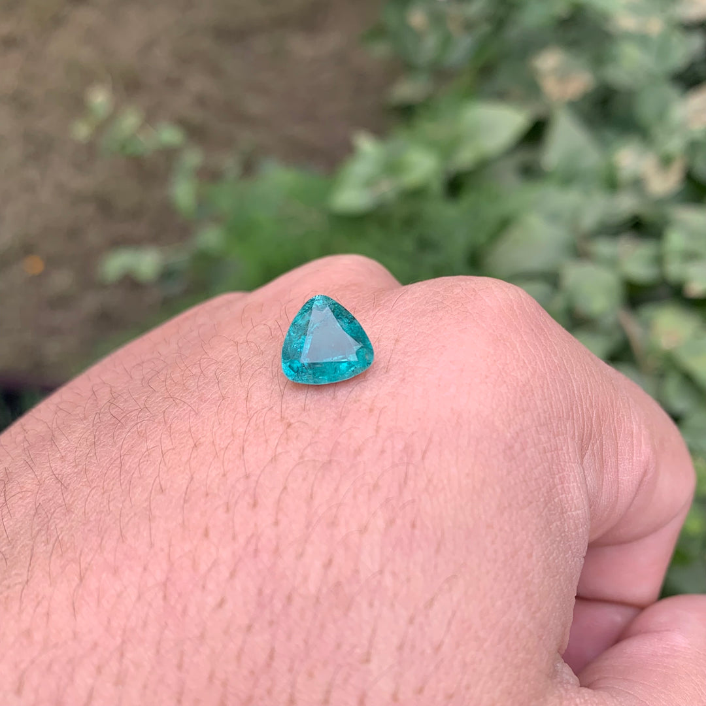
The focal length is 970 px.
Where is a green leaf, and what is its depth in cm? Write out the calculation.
Location: (474, 131)
Edges: (425, 140), (531, 120)
Size in the image = √((531 − 425)² + (140 − 120)²) = 108 px
True size ≈ 5.0 cm
Depth = focal length × true size ÷ size in the image = 970 × 5.0 ÷ 108 = 44.9 cm
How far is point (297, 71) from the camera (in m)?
0.615
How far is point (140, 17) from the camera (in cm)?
60.3
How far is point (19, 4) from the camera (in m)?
0.588
